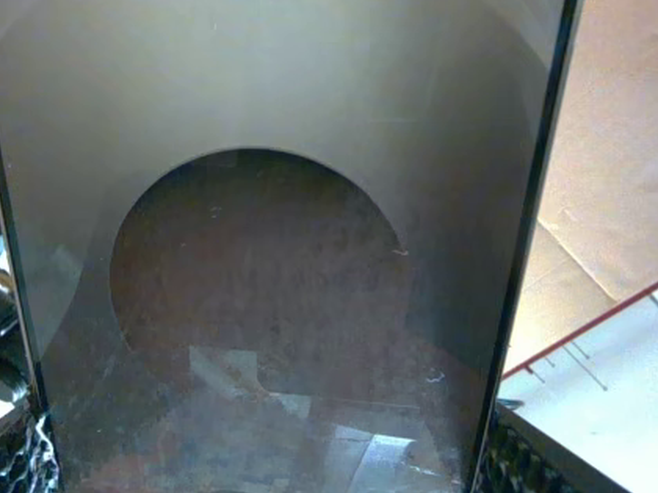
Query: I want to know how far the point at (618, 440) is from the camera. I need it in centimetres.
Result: About 298.2 cm
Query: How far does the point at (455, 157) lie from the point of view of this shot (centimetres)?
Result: About 7.5 cm
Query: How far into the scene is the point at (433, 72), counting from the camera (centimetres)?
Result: About 7.1 cm
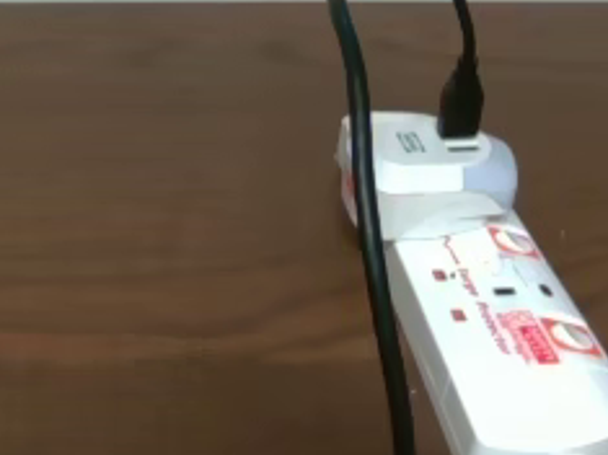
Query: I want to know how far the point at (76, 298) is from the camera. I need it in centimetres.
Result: About 34.8 cm
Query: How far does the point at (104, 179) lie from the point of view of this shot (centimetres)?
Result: About 41.6 cm
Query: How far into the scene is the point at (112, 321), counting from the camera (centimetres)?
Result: About 34.0 cm
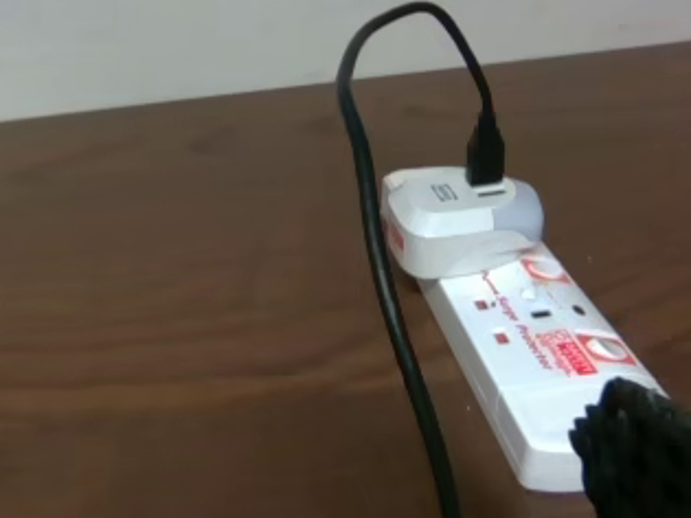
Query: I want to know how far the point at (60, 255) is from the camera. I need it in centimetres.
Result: About 41.3 cm
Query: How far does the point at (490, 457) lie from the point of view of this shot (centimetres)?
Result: About 30.5 cm
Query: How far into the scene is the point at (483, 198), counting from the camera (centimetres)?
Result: About 35.1 cm
